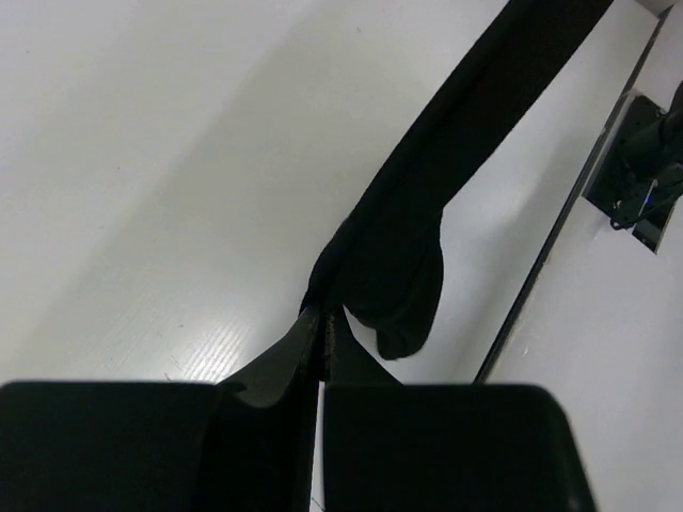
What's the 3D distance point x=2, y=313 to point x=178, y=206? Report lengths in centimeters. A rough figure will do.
18 centimetres
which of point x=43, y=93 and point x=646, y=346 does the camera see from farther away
point x=646, y=346
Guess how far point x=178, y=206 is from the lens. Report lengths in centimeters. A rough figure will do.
43 centimetres
